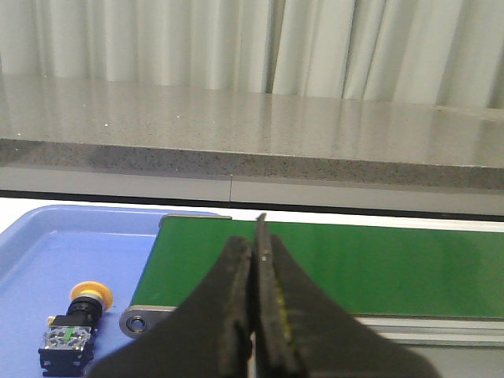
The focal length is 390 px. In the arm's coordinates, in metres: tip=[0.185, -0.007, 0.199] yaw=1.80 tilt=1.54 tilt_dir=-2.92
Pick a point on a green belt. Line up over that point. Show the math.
Green belt: pixel (331, 264)
Where the gripper would land: below the image
Error right in the image ≈ 0.094 m
Error up in the image ≈ 0.212 m
Image right, in the arm's axes = (cos(yaw), sin(yaw)) = (cos(1.80), sin(1.80)) = (-0.227, 0.974)
Image up, in the arm's axes = (-sin(yaw), cos(yaw)) = (-0.974, -0.227)
Move = error right × image right + error up × image up = 0.094 × (-0.227, 0.974) + 0.212 × (-0.974, -0.227) = (-0.228, 0.043) m
Goal = tip + move = (0.185, -0.007) + (-0.228, 0.043) = (-0.043, 0.036) m
Distance to move = √((-0.228)² + 0.043²) = 0.232 m
Already lined up (within 0.02 m)? 0.232 ≥ 0.02, so no
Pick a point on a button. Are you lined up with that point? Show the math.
Button: pixel (75, 324)
Where the gripper would land: below the image
Error right in the image ≈ -0.125 m
Error up in the image ≈ 0.160 m
Image right, in the arm's axes = (cos(yaw), sin(yaw)) = (cos(1.80), sin(1.80)) = (-0.227, 0.974)
Image up, in the arm's axes = (-sin(yaw), cos(yaw)) = (-0.974, -0.227)
Move = error right × image right + error up × image up = -0.125 × (-0.227, 0.974) + 0.160 × (-0.974, -0.227) = (-0.127, -0.158) m
Goal = tip + move = (0.185, -0.007) + (-0.127, -0.158) = (0.058, -0.165) m
Distance to move = √((-0.127)² + (-0.158)²) = 0.203 m
Lined up (within 0.02 m)? 0.203 ≥ 0.02, so no
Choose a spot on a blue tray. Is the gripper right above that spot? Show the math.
Blue tray: pixel (48, 251)
Where the gripper would land: below the image
Error right in the image ≈ -0.217 m
Error up in the image ≈ 0.304 m
Image right, in the arm's axes = (cos(yaw), sin(yaw)) = (cos(1.80), sin(1.80)) = (-0.227, 0.974)
Image up, in the arm's axes = (-sin(yaw), cos(yaw)) = (-0.974, -0.227)
Move = error right × image right + error up × image up = -0.217 × (-0.227, 0.974) + 0.304 × (-0.974, -0.227) = (-0.247, -0.280) m
Goal = tip + move = (0.185, -0.007) + (-0.247, -0.280) = (-0.062, -0.287) m
Distance to move = √((-0.247)² + (-0.280)²) = 0.373 m
Lined up (within 0.02 m)? 0.373 ≥ 0.02, so no
